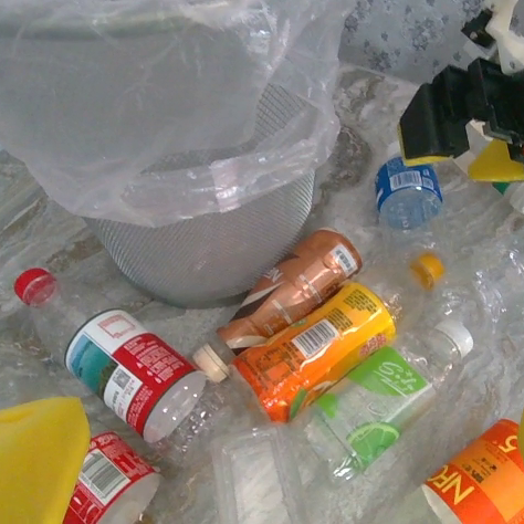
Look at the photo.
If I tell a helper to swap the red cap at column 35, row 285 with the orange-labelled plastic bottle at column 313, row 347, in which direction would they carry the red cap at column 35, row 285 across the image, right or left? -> Right
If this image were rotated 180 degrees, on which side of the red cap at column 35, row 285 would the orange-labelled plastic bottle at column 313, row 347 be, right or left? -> Left
